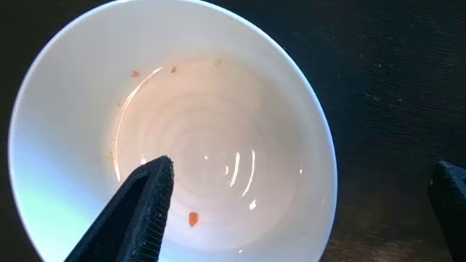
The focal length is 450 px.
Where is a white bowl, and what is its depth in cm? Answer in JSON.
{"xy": [159, 79], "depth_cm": 19.6}
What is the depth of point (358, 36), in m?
0.183
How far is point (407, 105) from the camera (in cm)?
18.4
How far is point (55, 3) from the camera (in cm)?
20.8
